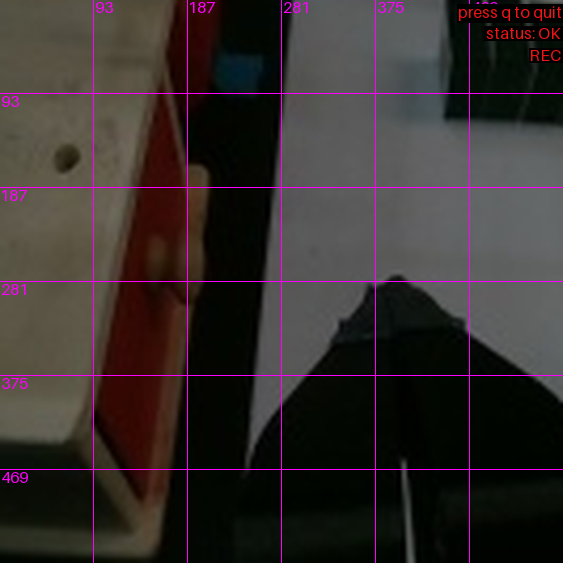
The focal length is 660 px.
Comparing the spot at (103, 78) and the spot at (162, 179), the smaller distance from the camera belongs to the spot at (103, 78).
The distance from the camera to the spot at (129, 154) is 22.0 cm.
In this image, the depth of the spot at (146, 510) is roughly 28.3 cm.
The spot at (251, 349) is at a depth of 31.6 cm.
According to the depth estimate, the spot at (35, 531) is 28.4 cm from the camera.
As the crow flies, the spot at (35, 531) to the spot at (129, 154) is 13.3 cm.
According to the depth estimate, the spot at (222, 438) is 30.1 cm from the camera.
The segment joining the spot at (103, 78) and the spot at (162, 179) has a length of 4.6 cm.
